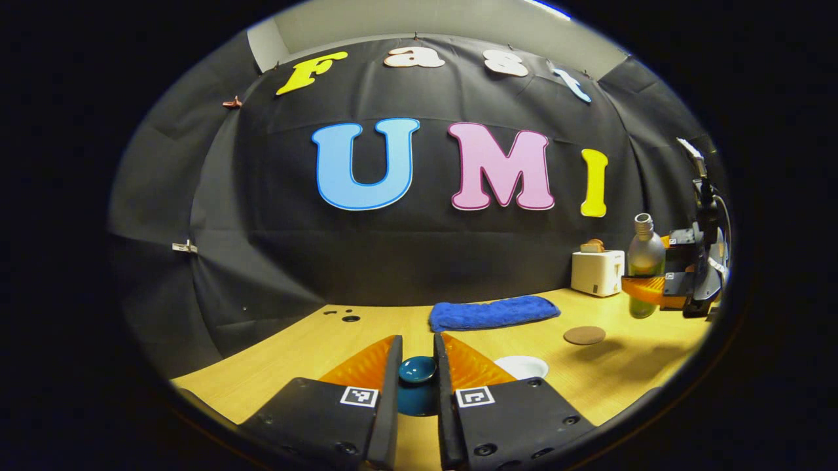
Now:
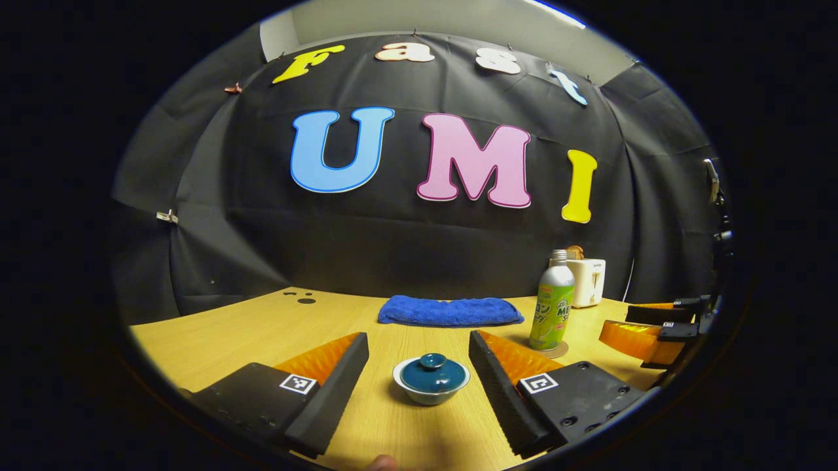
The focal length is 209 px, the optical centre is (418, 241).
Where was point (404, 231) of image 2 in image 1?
[443, 241]
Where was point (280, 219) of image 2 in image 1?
[313, 238]
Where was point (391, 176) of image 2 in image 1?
[423, 188]
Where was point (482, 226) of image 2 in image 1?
[512, 229]
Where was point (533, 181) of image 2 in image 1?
[555, 183]
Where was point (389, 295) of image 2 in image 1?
[431, 303]
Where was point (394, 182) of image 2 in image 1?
[427, 194]
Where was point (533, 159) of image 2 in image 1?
[552, 161]
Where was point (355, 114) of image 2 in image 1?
[378, 126]
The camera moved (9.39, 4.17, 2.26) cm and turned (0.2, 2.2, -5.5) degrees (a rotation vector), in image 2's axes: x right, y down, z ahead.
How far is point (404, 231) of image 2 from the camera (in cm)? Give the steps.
In image 1: (443, 241)
Lens distortion: small
Without the rotation = (443, 241) rotated by (-0.2, -2.2, 5.5) degrees = (435, 244)
Disparity in x = 435 − 404 = 31 px
Pixels from centre = 435 − 418 = 17 px
Depth = (focal length × move right − pixels from centre × move ahead) ÷ disparity = (209 × 9.39 − 17 × 2.26) ÷ 31 = (1962.51 − 38.42) ÷ 31 = 1924.09 ÷ 31 = 62.1 cm
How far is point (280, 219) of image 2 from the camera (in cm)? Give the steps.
In image 1: (313, 238)
Lens distortion: too large to triangulate
Depth by eye ≈ 57.0 cm
